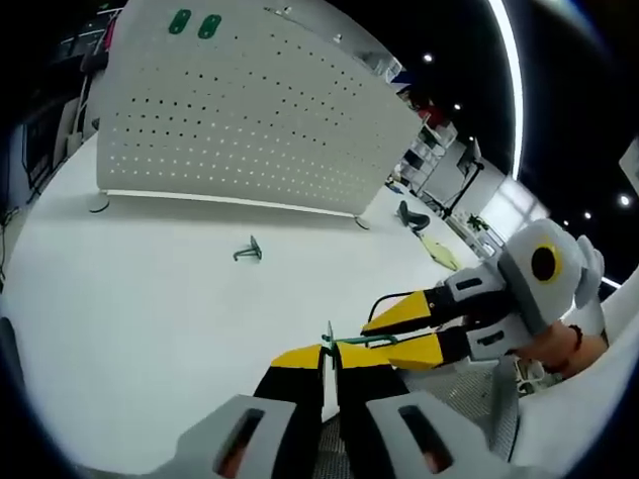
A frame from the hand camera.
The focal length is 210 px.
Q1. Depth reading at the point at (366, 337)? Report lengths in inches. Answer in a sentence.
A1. I'd say 4.9 in.

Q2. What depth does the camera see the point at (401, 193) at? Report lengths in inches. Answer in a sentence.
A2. Its depth is about 61.6 in.

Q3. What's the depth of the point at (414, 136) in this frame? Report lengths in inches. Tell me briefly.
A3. Roughly 20.7 in from the viewpoint.

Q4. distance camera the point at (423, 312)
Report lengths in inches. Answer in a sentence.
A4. I'd say 4.8 in.

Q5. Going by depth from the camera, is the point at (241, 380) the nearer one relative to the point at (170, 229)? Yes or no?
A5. yes

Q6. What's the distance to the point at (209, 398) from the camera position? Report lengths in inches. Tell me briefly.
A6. Somewhere near 5.8 in.

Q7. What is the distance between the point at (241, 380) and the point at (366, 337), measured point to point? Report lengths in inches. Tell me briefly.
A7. Approximately 6.1 in.

